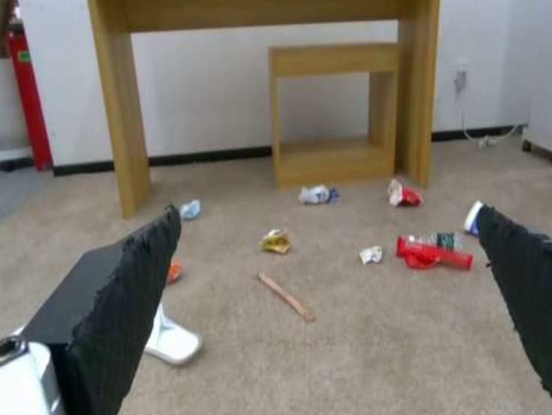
deeper object, the surface at [535, 412] vs the surface at [339, 26] ... the surface at [339, 26]
farther object (the surface at [437, 131] | the surface at [370, 13]) ... the surface at [437, 131]
the surface at [427, 68] to the surface at [437, 131] straight line ... 3 feet
depth at the surface at [169, 146] ... 7 feet
camera-to-surface at [321, 129] distance ... 7 feet
lens-to-surface at [427, 68] distance ... 5 feet
